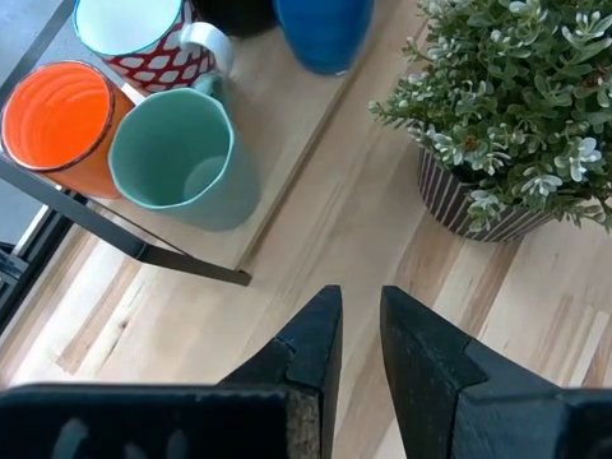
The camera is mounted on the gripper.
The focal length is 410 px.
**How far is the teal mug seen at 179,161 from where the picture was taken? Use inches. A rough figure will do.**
It's roughly 13 in from the lens.

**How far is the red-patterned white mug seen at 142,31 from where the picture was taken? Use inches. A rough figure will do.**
It's roughly 11 in from the lens.

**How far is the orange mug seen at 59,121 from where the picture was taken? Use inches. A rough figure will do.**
It's roughly 12 in from the lens.

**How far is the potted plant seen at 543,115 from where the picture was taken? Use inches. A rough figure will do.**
It's roughly 8 in from the lens.

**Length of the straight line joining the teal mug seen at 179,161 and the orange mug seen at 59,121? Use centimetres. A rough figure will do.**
About 9 cm apart.

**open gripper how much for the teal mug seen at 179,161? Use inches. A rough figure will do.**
Maybe 4 in.

